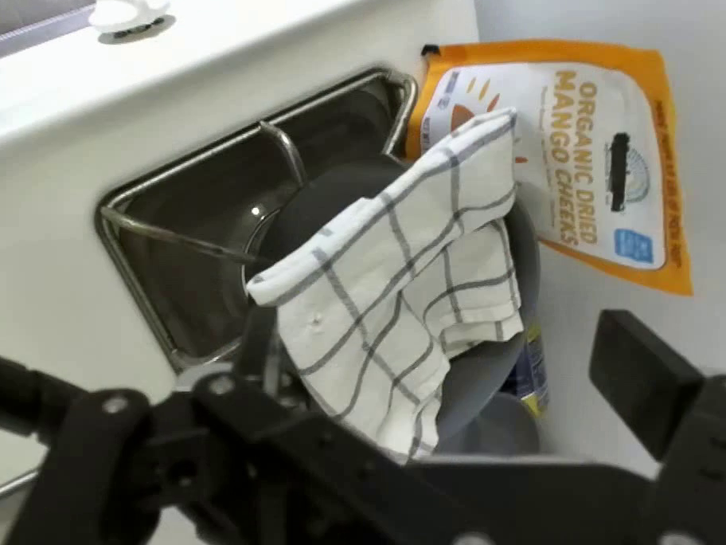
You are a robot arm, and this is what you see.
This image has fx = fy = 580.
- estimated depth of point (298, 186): 36.2 cm
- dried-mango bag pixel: (579, 168)
